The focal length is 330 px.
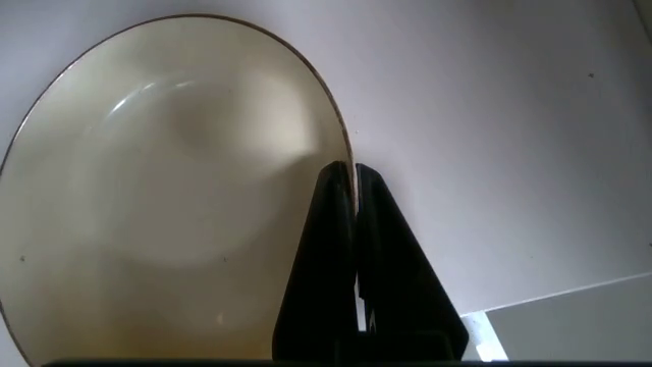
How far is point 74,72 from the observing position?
140mm

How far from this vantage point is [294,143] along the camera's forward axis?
0.469 feet

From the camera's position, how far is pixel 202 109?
5.98 inches

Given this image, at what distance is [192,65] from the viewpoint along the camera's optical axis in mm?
146

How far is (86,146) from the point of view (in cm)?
15.2

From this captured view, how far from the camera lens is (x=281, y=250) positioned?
0.478ft

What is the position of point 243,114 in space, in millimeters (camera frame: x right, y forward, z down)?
(-36, 148, -31)

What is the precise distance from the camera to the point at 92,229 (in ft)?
0.496

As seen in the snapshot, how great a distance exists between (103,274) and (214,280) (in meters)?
0.050

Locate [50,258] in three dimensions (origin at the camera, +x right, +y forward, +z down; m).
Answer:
(-0.117, 0.141, 0.032)

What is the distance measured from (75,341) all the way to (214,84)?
0.395ft

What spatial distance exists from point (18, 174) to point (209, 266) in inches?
3.45

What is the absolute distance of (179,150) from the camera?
6.10 inches

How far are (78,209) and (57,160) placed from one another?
2.3 cm

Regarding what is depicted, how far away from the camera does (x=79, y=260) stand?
0.480 feet

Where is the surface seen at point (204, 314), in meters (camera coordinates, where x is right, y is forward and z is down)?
(-0.053, 0.146, 0.058)

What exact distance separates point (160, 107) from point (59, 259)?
79 millimetres

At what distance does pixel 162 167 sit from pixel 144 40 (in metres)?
0.055
